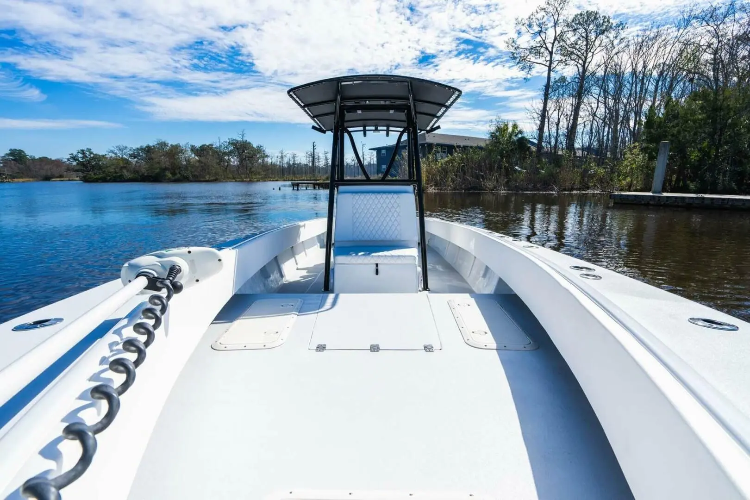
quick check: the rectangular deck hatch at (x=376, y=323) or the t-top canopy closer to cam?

The rectangular deck hatch.

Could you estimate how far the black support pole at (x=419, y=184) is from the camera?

Roughly 14.2 ft.

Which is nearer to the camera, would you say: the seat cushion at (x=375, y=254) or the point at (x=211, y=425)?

The point at (x=211, y=425).

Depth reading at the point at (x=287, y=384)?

Roughly 7.9 ft.

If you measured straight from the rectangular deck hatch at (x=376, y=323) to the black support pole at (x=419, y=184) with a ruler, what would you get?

Roughly 6.1 ft.

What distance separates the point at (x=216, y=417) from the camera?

Roughly 7.3 ft.

